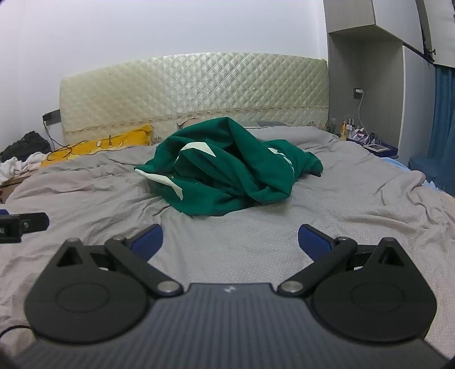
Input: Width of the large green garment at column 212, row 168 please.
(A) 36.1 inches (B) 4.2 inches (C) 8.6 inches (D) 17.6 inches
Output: C
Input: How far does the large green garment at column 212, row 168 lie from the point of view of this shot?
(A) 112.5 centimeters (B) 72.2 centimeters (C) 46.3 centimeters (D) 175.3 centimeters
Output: C
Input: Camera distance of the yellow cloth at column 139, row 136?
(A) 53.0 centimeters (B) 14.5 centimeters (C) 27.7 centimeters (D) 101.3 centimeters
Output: D
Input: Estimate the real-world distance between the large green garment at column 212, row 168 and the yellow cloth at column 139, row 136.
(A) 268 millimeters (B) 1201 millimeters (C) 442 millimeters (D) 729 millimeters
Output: D
